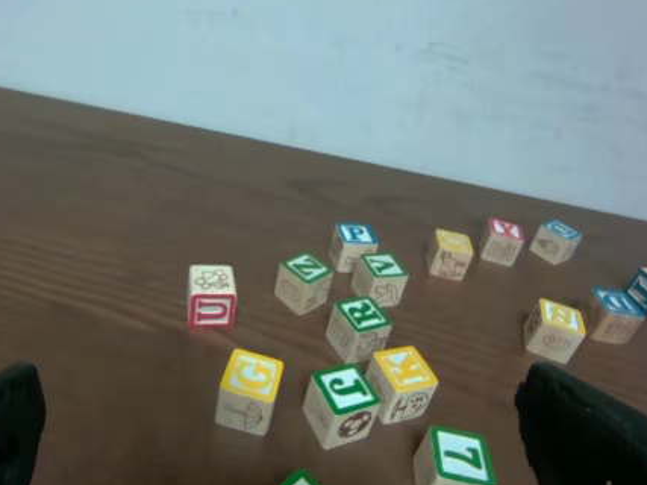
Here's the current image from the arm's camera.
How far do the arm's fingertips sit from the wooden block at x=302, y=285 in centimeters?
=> Approx. 25 cm
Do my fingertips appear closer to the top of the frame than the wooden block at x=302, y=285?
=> No
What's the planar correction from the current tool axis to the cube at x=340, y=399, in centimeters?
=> Right: 3 cm, down: 13 cm
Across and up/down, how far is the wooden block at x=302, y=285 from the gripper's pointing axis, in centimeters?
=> Right: 2 cm, down: 12 cm
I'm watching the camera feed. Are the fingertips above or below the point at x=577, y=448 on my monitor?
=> Above
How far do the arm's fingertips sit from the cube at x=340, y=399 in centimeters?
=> Approx. 18 cm
